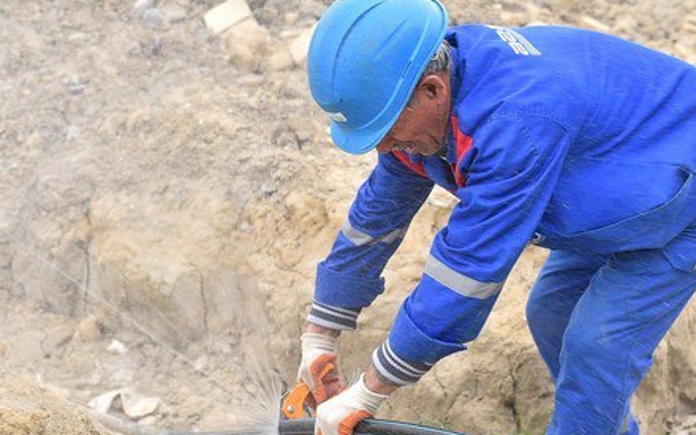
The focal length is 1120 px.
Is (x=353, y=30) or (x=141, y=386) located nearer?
(x=353, y=30)

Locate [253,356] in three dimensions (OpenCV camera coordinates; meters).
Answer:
(-0.38, 0.57, 4.61)

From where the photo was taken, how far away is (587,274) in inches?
139

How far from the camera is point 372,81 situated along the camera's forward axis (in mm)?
2782

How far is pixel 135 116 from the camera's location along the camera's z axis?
550cm

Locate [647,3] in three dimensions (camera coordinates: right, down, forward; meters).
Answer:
(1.88, -1.34, 6.98)

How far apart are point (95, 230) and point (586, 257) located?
242 cm

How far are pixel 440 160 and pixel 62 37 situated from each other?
3.91 metres

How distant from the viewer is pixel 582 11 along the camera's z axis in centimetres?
664

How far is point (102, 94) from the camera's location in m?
5.79

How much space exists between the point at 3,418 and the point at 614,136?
1.82 m

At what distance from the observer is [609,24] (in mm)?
6575

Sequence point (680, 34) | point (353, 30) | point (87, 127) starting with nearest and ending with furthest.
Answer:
point (353, 30) → point (87, 127) → point (680, 34)

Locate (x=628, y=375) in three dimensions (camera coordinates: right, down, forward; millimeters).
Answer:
(811, 456, 3227)

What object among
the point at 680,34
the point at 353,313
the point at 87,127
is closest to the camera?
the point at 353,313

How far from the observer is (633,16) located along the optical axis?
680 cm

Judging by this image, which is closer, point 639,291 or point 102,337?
point 639,291

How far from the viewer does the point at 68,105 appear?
227 inches

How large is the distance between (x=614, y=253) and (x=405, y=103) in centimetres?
83

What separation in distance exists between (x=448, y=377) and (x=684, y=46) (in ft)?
10.3

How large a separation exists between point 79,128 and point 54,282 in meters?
0.89

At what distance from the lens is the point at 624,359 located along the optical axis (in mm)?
3184

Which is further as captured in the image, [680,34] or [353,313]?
[680,34]
